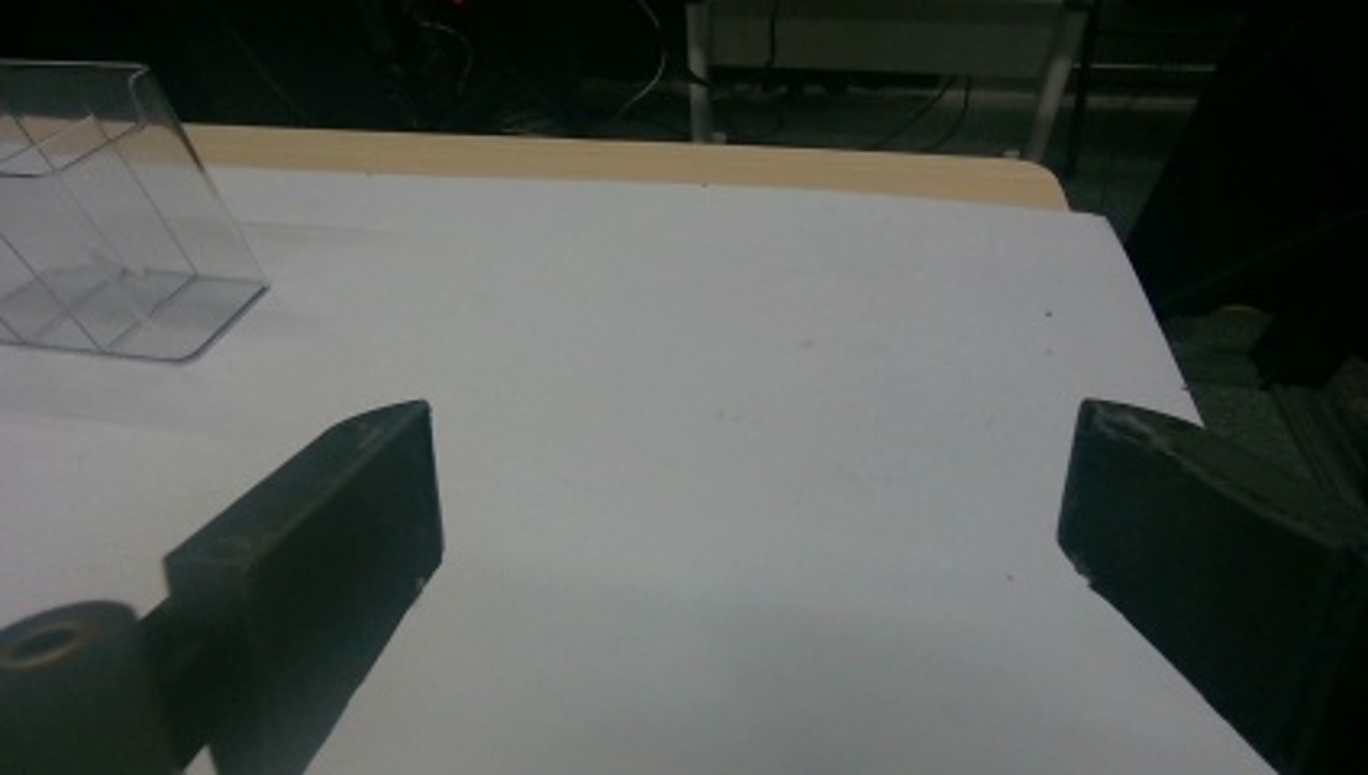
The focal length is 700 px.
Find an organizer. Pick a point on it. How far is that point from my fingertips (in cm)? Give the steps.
Where the fingertips would meet: at (738, 427), depth ≈ 11.2 cm
Organizer: at (95, 227), depth ≈ 24.1 cm
Forward = object depth - fingertip depth = 24.1 - 11.2 = 12.9 cm
Right of the fingertips ≈ -21.2 cm
Down from the fingertips ≈ -6.1 cm
Distance = sqrt(forward^2 + right^2 + down^2) = sqrt(12.9^2 + (-21.2)^2 + (-6.1)^2) = 25.6 cm
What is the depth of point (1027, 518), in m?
0.215
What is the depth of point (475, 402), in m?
0.262
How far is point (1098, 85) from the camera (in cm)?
181.9
